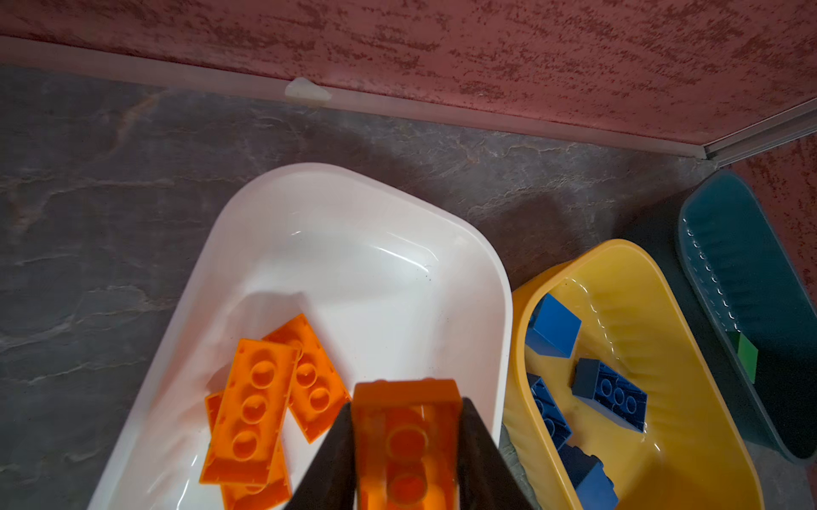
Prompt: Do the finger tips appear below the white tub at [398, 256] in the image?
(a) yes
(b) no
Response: a

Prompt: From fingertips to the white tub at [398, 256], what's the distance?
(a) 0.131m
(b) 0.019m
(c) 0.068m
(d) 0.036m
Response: a

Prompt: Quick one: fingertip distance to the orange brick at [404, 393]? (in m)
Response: 0.020m

